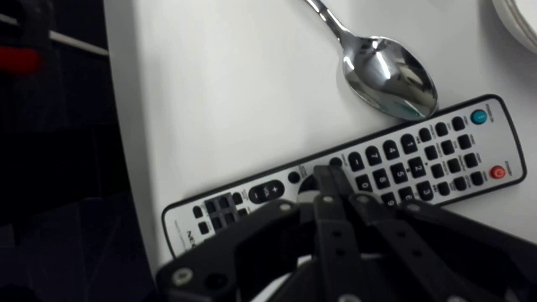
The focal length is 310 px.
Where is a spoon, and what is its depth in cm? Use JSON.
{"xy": [389, 77], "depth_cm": 16.3}
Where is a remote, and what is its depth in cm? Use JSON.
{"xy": [377, 161], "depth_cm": 17.3}
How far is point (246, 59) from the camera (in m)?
0.199
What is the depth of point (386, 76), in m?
0.164
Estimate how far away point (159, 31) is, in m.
0.205
